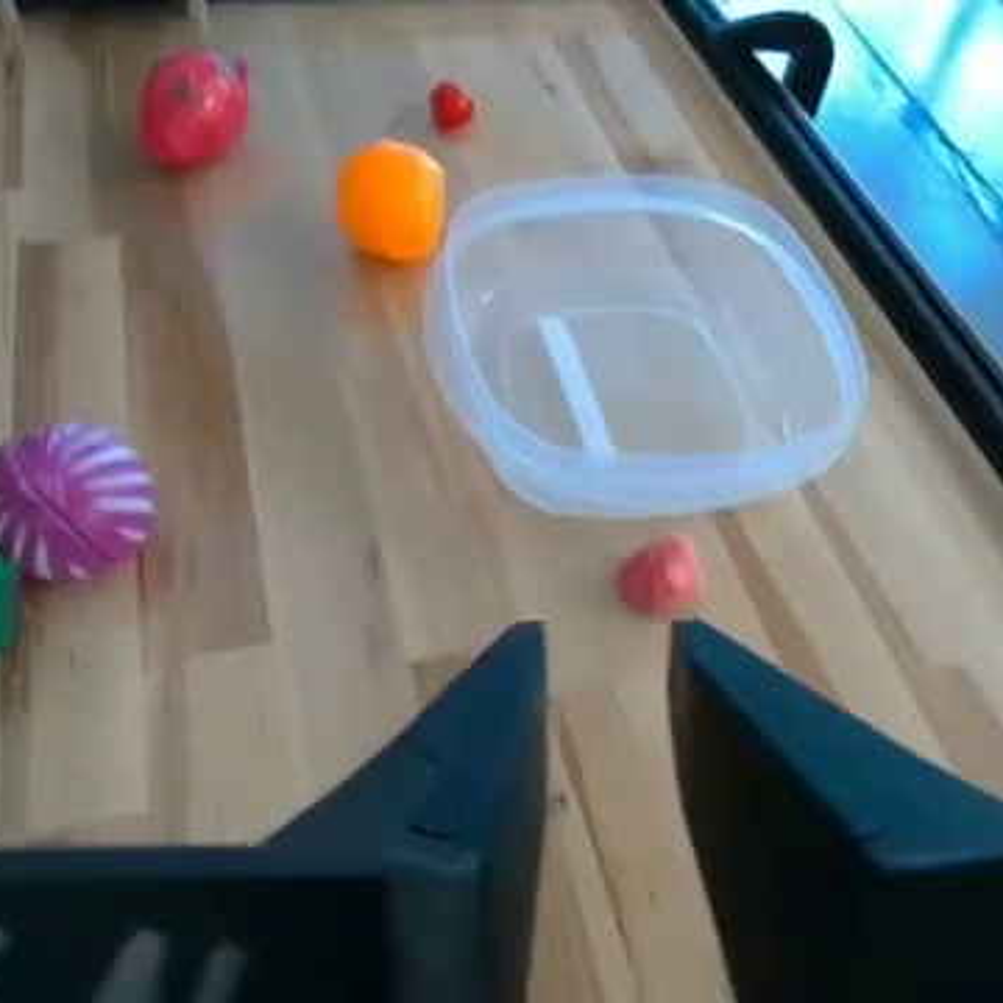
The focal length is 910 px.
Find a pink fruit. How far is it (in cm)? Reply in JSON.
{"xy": [65, 491], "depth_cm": 29.4}
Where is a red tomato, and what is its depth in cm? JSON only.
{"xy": [196, 84], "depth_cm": 43.7}
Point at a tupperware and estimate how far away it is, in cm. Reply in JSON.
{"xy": [647, 366], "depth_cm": 42.0}
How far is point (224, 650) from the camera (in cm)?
31.4
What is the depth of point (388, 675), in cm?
31.6
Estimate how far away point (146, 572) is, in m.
0.327
